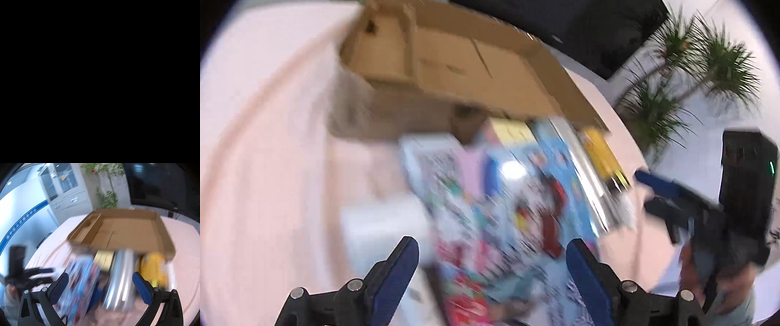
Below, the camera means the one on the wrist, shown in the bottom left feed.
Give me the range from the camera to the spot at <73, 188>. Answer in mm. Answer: Looks like 742 millimetres.
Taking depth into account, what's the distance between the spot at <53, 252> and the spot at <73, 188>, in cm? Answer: About 85.4 centimetres apart.
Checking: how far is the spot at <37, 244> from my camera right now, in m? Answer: About 1.439 metres.
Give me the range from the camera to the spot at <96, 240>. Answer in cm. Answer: I'd estimate 41.4 centimetres.
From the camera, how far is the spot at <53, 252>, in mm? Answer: Approximately 475 millimetres.
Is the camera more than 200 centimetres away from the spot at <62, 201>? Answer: no
